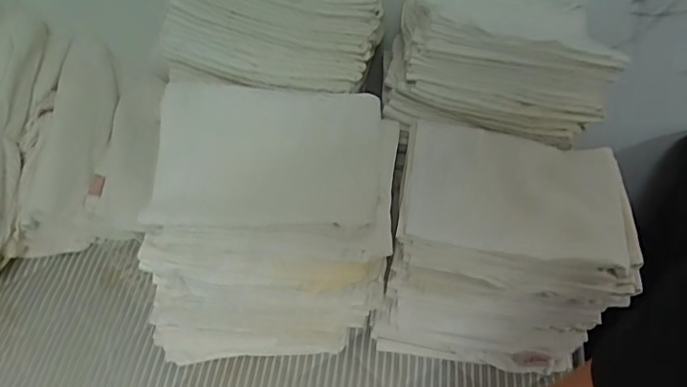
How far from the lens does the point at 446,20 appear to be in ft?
2.133

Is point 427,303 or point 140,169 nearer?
point 427,303

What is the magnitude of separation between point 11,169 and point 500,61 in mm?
724

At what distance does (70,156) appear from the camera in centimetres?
88.0

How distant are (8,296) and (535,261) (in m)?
0.782

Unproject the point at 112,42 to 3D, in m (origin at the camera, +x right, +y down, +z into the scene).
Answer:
(-0.395, -0.258, 0.946)

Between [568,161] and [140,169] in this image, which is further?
[140,169]

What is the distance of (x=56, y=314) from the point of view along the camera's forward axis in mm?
854

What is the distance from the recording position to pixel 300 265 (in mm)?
616

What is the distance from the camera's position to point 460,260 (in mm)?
637

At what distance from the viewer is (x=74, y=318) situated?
0.851 metres

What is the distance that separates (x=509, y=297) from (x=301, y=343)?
0.300 m

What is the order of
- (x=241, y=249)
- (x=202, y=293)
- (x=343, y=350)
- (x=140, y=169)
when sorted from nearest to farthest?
1. (x=241, y=249)
2. (x=202, y=293)
3. (x=343, y=350)
4. (x=140, y=169)

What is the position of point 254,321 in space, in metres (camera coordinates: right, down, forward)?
(-0.122, 0.174, 0.755)

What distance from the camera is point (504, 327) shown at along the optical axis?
74.5cm

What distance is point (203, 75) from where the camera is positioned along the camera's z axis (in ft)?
2.284

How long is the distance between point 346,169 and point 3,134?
555 mm

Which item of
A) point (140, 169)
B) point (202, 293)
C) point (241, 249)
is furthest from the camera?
point (140, 169)

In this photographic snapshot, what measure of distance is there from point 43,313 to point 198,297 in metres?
0.325

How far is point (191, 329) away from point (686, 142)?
89.1 centimetres

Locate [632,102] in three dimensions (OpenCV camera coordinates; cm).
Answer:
(40.8, -12.7, 77.9)

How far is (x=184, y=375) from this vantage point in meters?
0.802

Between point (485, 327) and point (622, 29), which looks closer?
point (622, 29)
